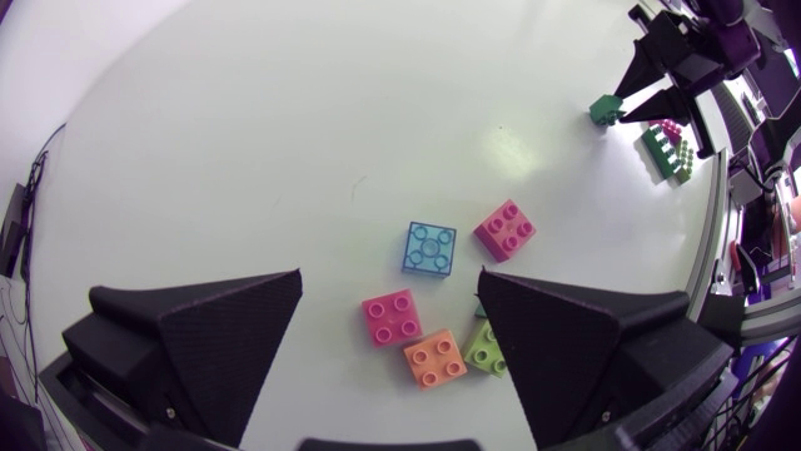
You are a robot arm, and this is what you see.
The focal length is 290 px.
**Question:** After turning the picture upside down, would the blue brick at (429,238) end up nearer the bottom edge than the pink small brick at (391,312)?
**Answer:** Yes.

**Question:** If objects in the photo were listed from top to bottom, which of the orange brick at (434,361) or the blue brick at (429,238) would come earlier?
**Answer:** The blue brick.

